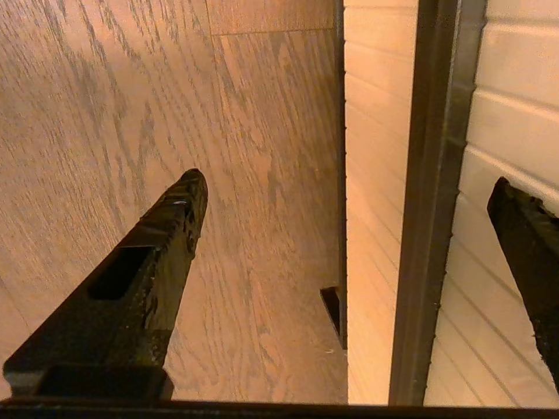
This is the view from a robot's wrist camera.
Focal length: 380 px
The distance from the camera to the spot at 540,145 is 10.3 centimetres.
The distance from the camera to the spot at 278,25 is 35.0 centimetres.
The z-distance from the camera to the spot at 396,98 is 19.3 centimetres.
Measured point to point, the spot at 246,195 and the spot at 328,177 are 9.7 centimetres apart.
